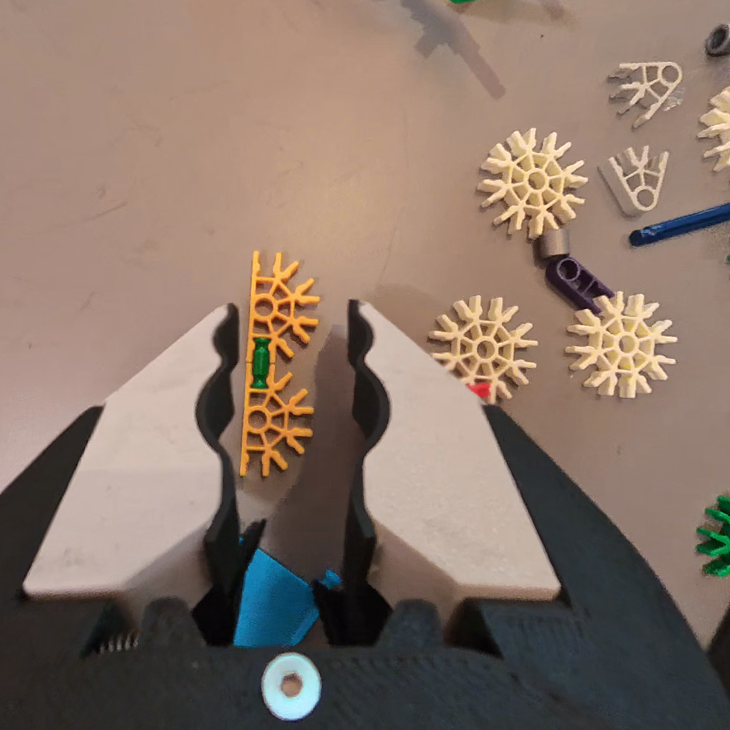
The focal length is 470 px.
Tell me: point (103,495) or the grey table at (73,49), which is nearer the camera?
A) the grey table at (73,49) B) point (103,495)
B) point (103,495)
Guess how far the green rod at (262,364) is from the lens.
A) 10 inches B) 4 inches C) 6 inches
C) 6 inches
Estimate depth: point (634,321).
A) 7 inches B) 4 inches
A) 7 inches
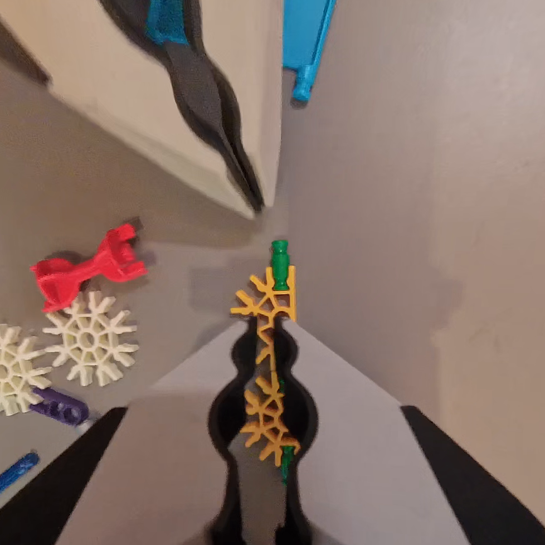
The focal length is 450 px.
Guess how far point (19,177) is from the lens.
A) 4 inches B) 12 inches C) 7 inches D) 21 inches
C) 7 inches
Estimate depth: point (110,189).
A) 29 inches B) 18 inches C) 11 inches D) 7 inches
D) 7 inches
